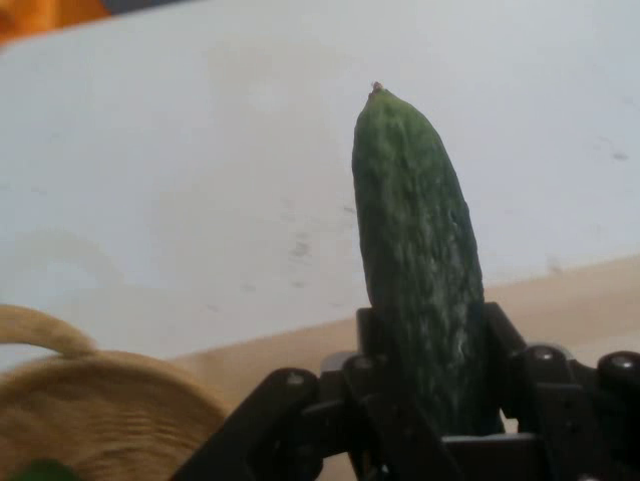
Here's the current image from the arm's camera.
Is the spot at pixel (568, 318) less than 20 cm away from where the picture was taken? No.
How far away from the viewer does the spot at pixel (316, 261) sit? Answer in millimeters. 436 mm.
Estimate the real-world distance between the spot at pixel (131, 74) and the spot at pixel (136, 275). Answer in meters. 0.187 m.
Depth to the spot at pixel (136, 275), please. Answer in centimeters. 45.3 cm.
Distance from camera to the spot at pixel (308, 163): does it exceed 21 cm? Yes.
